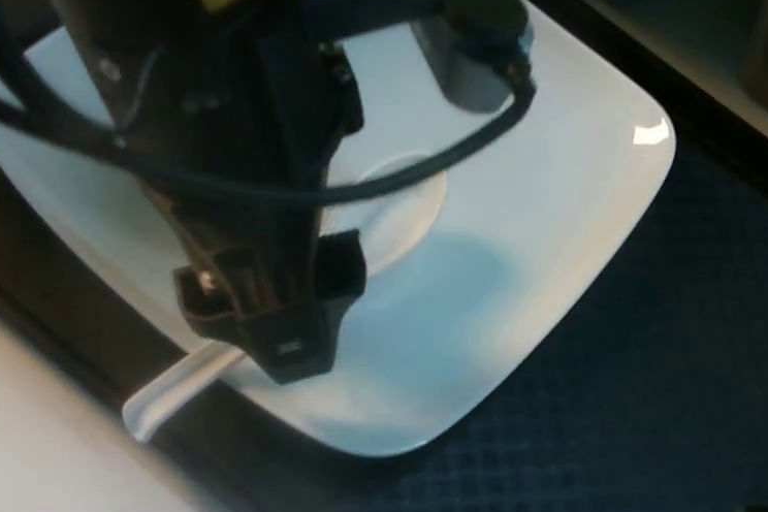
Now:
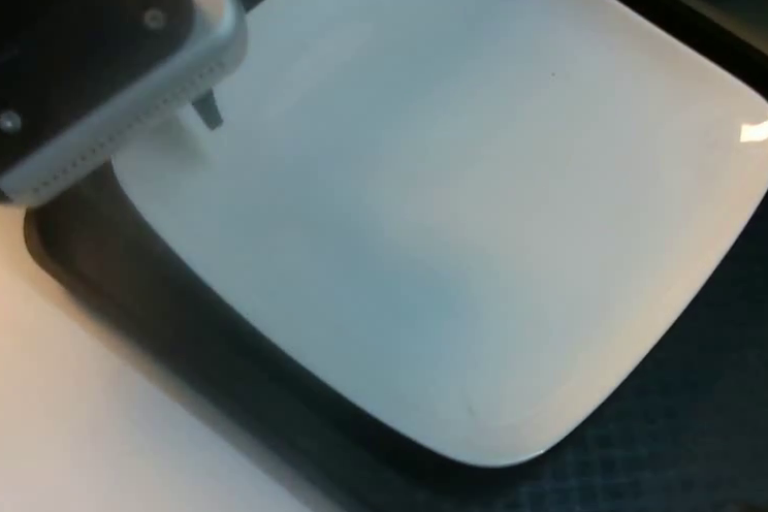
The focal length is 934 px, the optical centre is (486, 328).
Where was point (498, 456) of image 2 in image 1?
[380, 447]
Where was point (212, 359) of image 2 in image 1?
[81, 336]
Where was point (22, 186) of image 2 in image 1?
moved
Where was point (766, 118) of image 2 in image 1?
[659, 122]
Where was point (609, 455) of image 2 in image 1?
[492, 449]
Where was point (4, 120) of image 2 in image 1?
moved
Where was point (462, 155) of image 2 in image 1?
[358, 139]
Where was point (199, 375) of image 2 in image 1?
[67, 352]
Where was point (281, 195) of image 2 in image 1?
hidden
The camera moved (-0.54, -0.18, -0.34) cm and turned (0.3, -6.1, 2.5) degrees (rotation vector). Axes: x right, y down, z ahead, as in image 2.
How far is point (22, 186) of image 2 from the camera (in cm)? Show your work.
In image 1: it moved, so can't triangulate
Estimated depth ~ 25.8 cm
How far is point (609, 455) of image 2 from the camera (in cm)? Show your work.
In image 1: (492, 449)
Lens distortion: small
With the camera's turn undone = (492, 449) rotated by (-0.3, 6.1, -2.5) degrees = (597, 452)
Parallax in x = 597 - 609 = -12 px
Pixels from centre = 597 - 486 = 111 px
Depth = (focal length * move right - pixels from centre * move ahead) / parallax = (934 * (-0.54) - 111 * (-0.34)) / (-12) = (-504.36 - (-37.74)) / (-12) = -466.62 / (-12) = 38.9 cm
